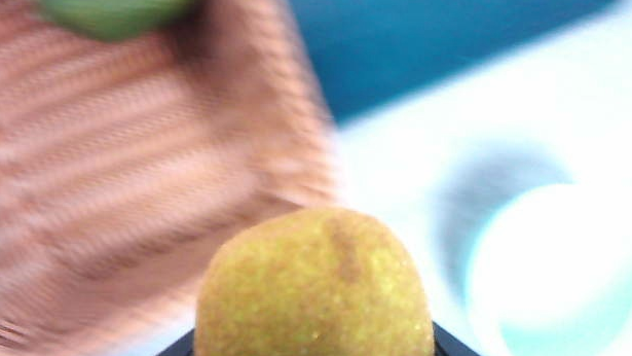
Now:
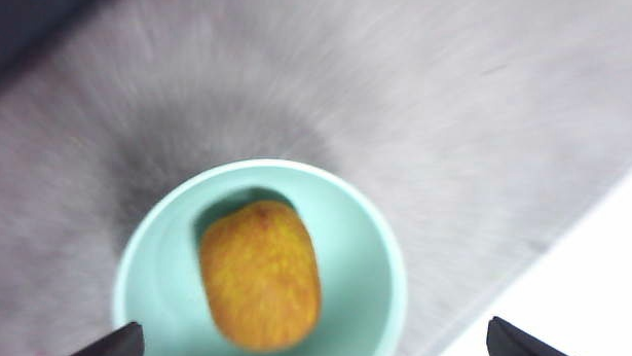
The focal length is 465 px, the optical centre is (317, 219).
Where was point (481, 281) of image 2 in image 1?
out of view
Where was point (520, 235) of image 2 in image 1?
out of view
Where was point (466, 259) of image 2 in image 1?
out of view
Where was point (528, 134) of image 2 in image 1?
out of view
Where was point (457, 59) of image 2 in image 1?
out of view
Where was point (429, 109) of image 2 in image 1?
out of view
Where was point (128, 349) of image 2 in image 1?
on the gripper
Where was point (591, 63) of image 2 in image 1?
out of view
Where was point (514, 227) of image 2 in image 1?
out of view
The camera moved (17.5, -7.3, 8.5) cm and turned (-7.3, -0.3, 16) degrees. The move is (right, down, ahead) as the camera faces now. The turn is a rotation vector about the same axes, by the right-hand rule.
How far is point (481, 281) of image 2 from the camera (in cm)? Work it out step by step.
In image 1: out of view, so can't triangulate
Depth by eye ≈ 27.4 cm
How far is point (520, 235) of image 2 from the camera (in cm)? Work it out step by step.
In image 1: out of view, so can't triangulate
Depth by eye ≈ 27.5 cm
